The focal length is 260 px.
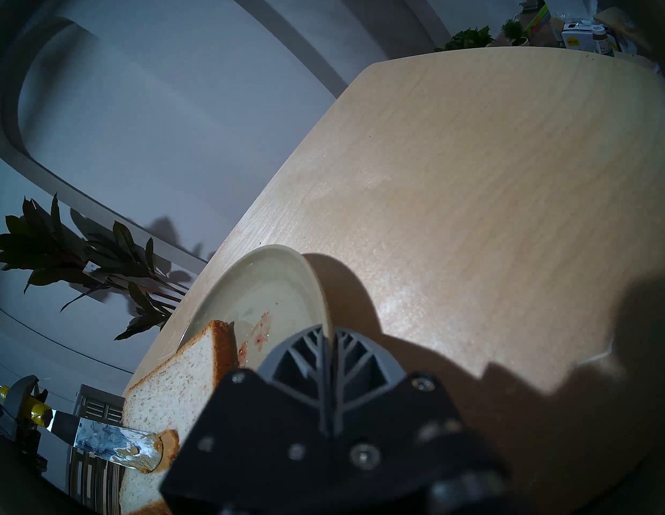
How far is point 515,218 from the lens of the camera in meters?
0.097

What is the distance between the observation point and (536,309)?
78 millimetres

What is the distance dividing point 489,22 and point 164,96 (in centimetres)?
200.3

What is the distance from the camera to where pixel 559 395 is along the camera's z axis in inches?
2.46

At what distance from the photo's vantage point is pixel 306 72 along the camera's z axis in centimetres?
121.2

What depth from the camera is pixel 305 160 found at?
292 mm

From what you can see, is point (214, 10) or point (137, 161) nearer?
point (214, 10)

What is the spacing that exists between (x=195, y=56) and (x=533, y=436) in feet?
4.995

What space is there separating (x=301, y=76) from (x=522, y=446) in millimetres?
1517

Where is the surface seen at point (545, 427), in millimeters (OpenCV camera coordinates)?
(61, 49, 61)

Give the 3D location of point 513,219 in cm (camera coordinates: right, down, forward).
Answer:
(7.2, -1.5, 9.8)

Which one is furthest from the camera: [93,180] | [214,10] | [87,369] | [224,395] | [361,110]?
[87,369]

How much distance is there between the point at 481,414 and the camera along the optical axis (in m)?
0.075

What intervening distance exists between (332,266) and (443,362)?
0.088 m

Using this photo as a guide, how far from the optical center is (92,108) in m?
1.066

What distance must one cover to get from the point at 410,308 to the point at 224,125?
4.652ft

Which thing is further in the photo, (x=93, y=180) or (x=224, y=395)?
(x=93, y=180)

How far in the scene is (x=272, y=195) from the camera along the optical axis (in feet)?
1.032

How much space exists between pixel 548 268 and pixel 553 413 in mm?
47

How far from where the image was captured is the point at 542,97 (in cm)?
10.9

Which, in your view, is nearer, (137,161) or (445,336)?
(445,336)

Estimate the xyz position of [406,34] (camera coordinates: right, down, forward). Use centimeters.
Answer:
(45.9, -137.9, 140.5)

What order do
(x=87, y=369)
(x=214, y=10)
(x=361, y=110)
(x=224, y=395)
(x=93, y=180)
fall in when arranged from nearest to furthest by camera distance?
(x=224, y=395) → (x=361, y=110) → (x=214, y=10) → (x=93, y=180) → (x=87, y=369)
